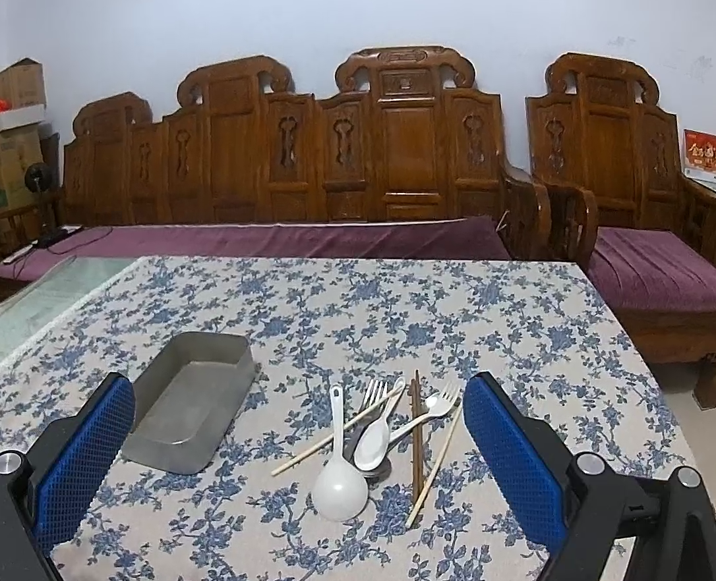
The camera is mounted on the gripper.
### Looking at this photo, what's the depth of the large white ladle spoon @ column 340, row 485?
(a) 0.8 metres
(b) 0.3 metres
b

### What's the depth of the carved wooden bench @ column 302, row 163 in this frame?
(a) 1.5 metres
(b) 2.2 metres
a

### How far does the empty grey metal tray @ column 169, row 456 lie from the point of view of this shot?
(a) 0.4 metres
(b) 0.2 metres
a

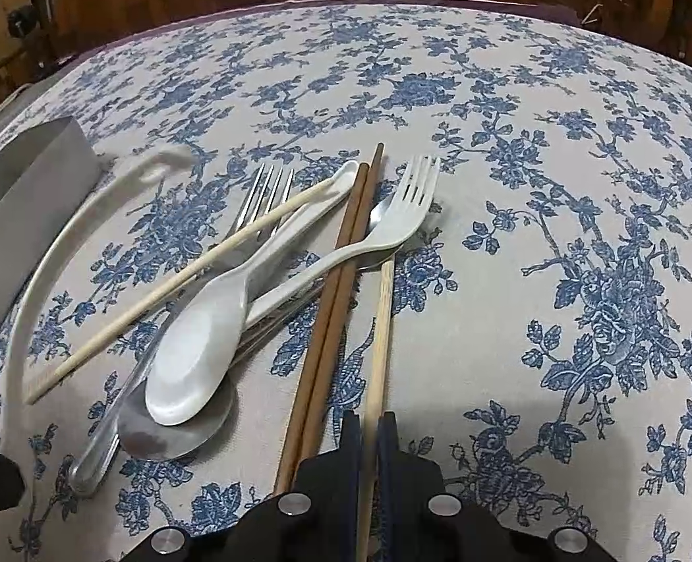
### Looking at this photo, what's the depth of the white plastic fork @ column 404, row 204?
(a) 0.3 metres
(b) 0.6 metres
(c) 0.2 metres
c

### What's the depth of the floral tablecloth @ column 600, row 209 in this frame (meters)? No need to be exact.
0.2 metres.

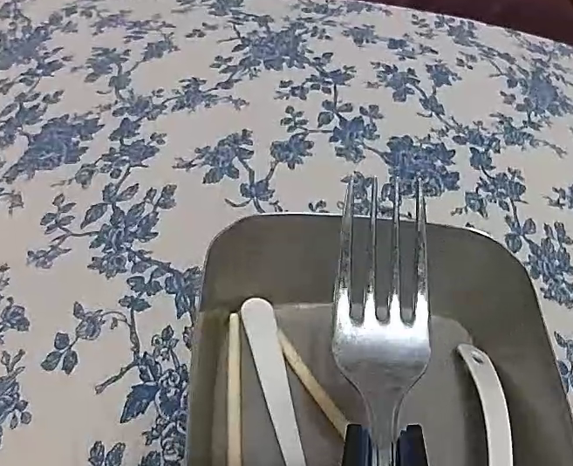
### Looking at this photo, what's the depth of the white flat utensil @ column 273, row 387 (meters)? No need to be exact.
0.2 metres.

### What's the depth of the spot at column 451, row 357 in this frame?
(a) 0.2 metres
(b) 0.1 metres
a

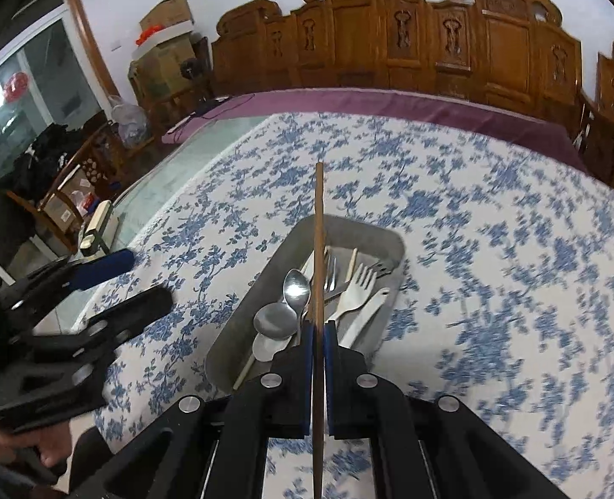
### Looking at this photo, what's the depth of the spoon @ column 297, row 290?
(a) 0.3 metres
(b) 0.1 metres
a

### What's the depth of the spot at column 181, row 361 in this frame?
(a) 0.3 metres
(b) 0.2 metres
a

